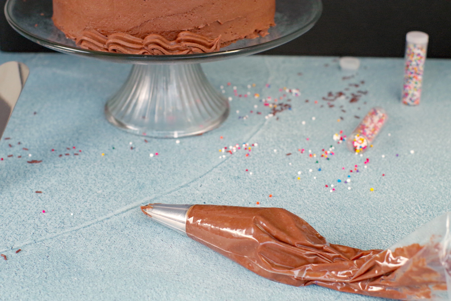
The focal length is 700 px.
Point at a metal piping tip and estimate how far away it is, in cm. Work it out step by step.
Position in the image: (168, 215)
Edges: (140, 207), (185, 219)
Size in the image = √((185 - 140)² + (219 - 207)²) = 47 px
Physical size ≈ 3.5 cm
Distance from the camera = focal length × physical size / size in the image = 700 × 3.5 / 47 = 52.1 cm
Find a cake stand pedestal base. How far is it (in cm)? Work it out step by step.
Position in the image: (167, 102)
Edges: (107, 102), (227, 101)
Size in the image = √((227 - 107)² + (102 - 101)²) = 120 px
Physical size ≈ 11.1 cm
Distance from the camera = focal length × physical size / size in the image = 700 × 11.1 / 120 = 64.8 cm
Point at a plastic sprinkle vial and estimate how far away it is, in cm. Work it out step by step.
Position in the image: (414, 66)
Edges: (410, 105), (417, 31)
Size in the image = √((417 - 410)² + (105 - 31)²) = 74 px
Physical size ≈ 7.2 cm
Distance from the camera = focal length × physical size / size in the image = 700 × 7.2 / 74 = 68.1 cm
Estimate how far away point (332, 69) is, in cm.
77.3
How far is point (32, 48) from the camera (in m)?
0.808
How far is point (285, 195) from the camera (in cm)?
56.8
